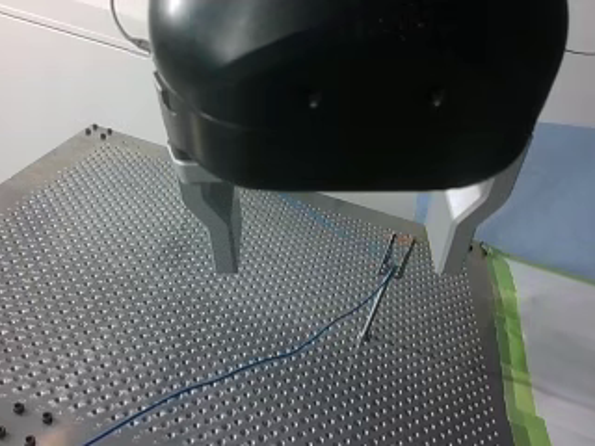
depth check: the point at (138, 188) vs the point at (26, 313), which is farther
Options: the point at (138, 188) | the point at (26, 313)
the point at (138, 188)
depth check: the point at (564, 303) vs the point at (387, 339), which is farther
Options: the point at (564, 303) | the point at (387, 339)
the point at (564, 303)
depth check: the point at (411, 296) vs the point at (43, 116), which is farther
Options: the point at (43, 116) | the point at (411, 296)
the point at (43, 116)
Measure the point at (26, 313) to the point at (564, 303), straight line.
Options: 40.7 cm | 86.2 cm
86.2 cm
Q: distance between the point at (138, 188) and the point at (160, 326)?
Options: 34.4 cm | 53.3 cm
34.4 cm
